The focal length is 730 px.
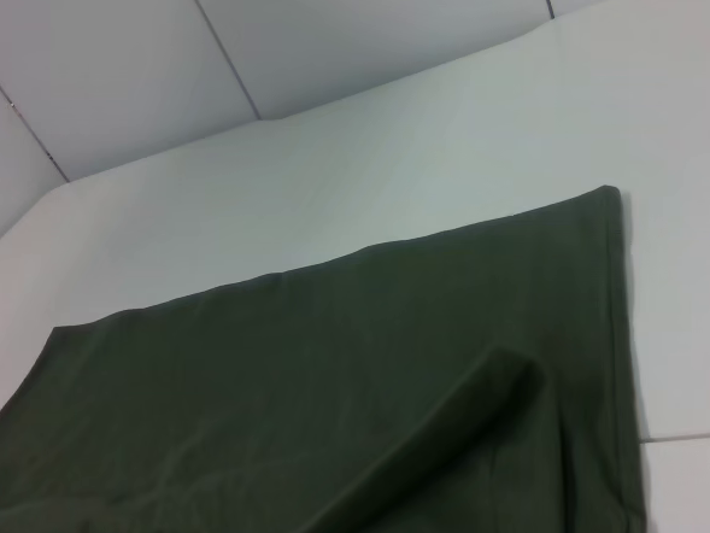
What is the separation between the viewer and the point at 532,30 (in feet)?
2.647

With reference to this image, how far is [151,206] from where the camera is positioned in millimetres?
879

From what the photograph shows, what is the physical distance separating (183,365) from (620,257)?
0.320m

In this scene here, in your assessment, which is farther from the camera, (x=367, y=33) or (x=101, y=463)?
(x=367, y=33)

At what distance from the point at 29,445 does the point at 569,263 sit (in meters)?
0.415

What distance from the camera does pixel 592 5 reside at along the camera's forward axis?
2.583 ft

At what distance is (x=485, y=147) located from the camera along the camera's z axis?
0.630 metres

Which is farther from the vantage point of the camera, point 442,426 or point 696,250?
point 696,250

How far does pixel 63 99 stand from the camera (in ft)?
3.369

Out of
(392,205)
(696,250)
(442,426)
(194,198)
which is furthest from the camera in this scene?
(194,198)

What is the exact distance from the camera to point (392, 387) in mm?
429

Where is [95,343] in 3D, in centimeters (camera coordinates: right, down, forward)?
(-22.7, 6.7, 64.6)

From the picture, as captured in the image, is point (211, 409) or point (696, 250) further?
point (211, 409)

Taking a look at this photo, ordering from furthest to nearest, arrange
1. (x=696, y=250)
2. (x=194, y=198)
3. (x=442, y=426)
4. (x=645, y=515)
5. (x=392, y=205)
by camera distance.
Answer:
(x=194, y=198) → (x=392, y=205) → (x=696, y=250) → (x=442, y=426) → (x=645, y=515)

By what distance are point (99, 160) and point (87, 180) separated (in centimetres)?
3.9

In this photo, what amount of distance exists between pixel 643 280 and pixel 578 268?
0.137 ft

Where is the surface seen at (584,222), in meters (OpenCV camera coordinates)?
(0.149, -0.029, 0.477)

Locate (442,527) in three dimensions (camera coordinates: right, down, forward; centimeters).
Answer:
(4.0, 11.7, 32.8)

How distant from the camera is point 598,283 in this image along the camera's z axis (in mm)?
422

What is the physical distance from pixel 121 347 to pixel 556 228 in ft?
1.207

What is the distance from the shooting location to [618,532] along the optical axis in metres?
0.286

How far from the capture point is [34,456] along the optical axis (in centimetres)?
54.1

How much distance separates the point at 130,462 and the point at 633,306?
0.328 metres
